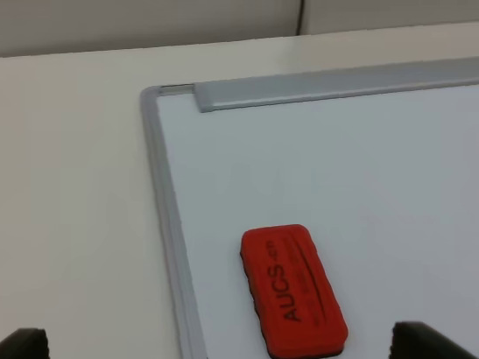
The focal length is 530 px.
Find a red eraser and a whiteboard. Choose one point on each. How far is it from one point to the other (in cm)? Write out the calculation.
Red eraser: at (293, 293), depth ≈ 39.6 cm
Whiteboard: at (374, 175), depth ≈ 50.4 cm
Offset in the image plane ≈ 13.4 cm
Depth offset = 50.4 - 39.6 = 10.8 cm
Straight-line distance = sqrt(offset in the image plane^2 + depth offset^2) = sqrt(13.4^2 + 10.8^2) = 17.2 cm
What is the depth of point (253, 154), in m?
0.520
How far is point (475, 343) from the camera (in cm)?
39.1
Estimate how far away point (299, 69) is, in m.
0.615
